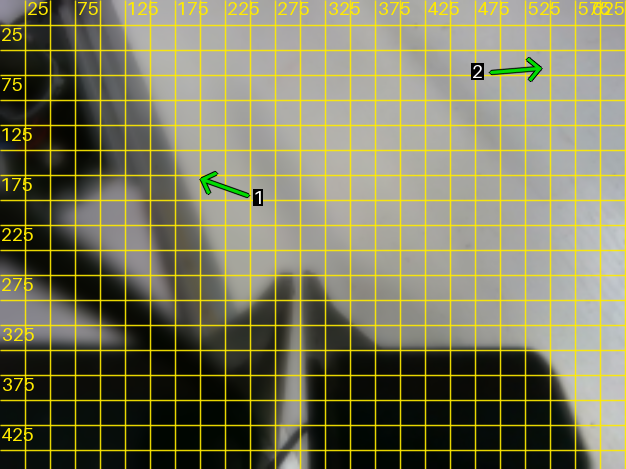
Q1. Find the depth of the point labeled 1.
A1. About 0.270 m

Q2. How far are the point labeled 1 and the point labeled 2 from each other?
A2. About 0.222 m

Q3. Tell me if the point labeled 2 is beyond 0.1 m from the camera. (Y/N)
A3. Y

